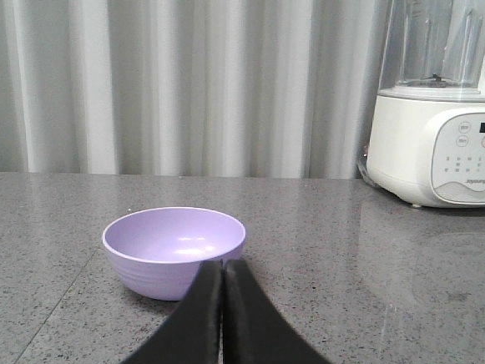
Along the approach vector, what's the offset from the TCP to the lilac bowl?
about 28.0 centimeters
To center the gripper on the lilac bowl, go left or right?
left
